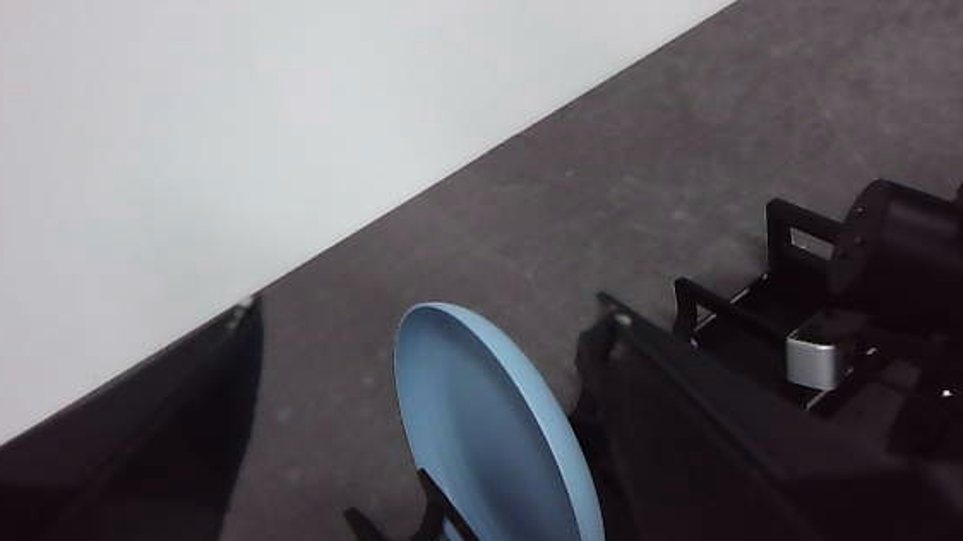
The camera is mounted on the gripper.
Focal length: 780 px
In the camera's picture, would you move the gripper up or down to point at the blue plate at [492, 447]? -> In the camera picture, the jaws need to travel toward the blue plate at [492, 447] by going down.
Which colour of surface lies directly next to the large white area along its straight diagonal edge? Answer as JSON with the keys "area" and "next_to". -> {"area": "white area", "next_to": "dark grey surface"}
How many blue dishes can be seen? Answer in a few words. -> One blue dish
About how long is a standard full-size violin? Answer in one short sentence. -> A full-size violin is about 60 centimetres long.
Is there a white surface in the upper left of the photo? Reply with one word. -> Yes
